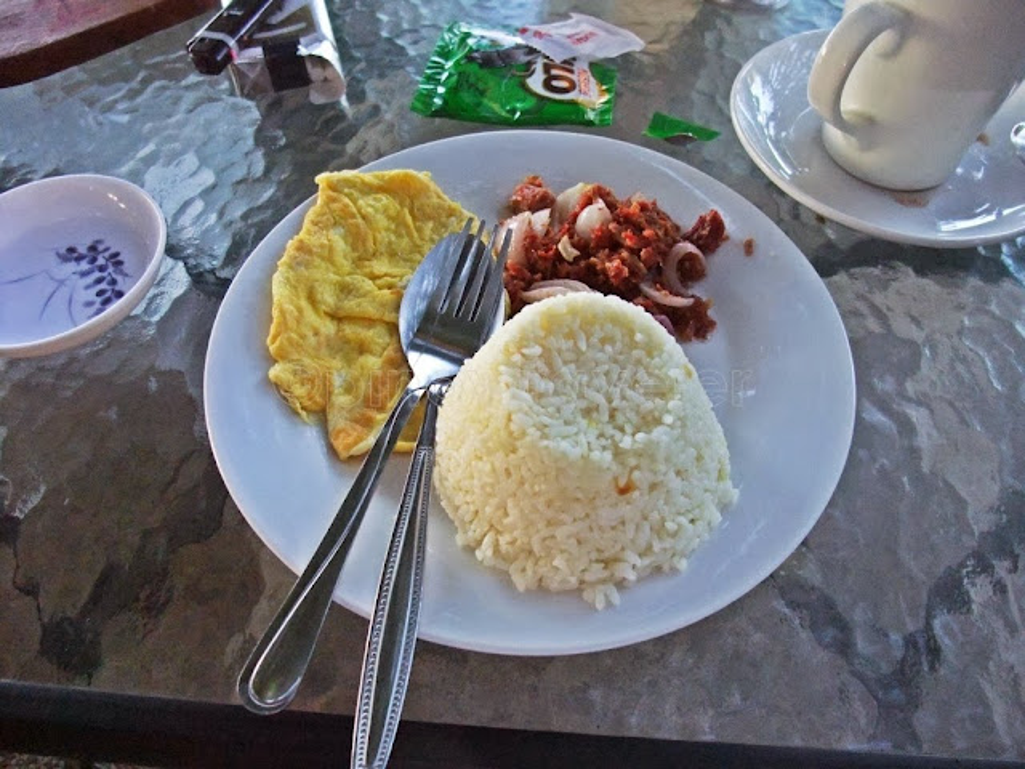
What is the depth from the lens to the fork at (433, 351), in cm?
23.6
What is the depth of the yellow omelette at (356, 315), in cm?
29.6
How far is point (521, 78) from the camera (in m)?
0.404
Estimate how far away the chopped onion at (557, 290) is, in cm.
30.1
